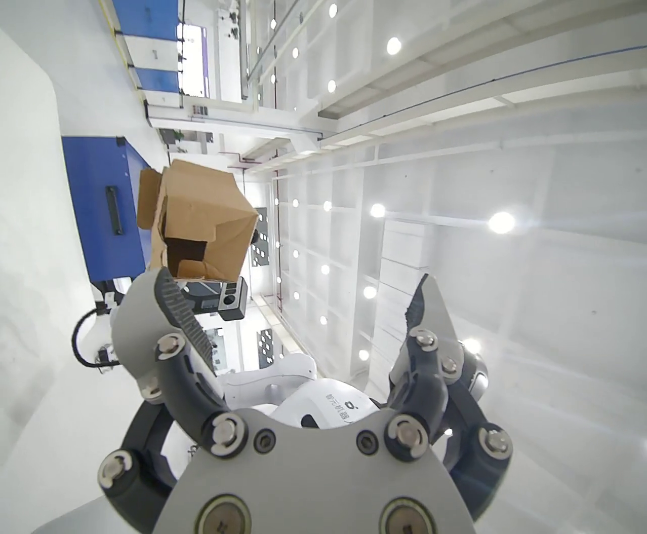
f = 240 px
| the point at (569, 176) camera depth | 274.4 centimetres |
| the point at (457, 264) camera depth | 389.1 centimetres |
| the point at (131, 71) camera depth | 393.5 centimetres |
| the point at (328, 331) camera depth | 633.8 centimetres |
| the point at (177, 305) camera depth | 9.5 centimetres |
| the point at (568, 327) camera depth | 289.4 centimetres |
